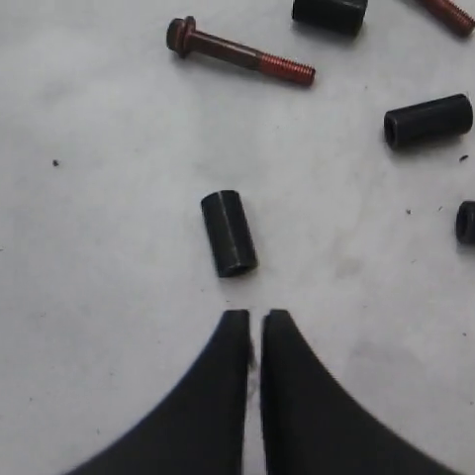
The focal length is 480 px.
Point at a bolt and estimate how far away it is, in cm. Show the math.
Location: (185, 40)
Endpoints: (168, 29), (292, 82)
Span in pixels = √((292 − 168)² + (82 − 29)²) = 135 px
Physical span ≈ 6.6 cm
Distance = focal length × physical span ÷ span in pixels = 480 × 6.6 ÷ 135 = 23.5 cm
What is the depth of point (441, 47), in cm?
24.2
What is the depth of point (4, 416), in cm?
20.2
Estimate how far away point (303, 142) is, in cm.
23.1
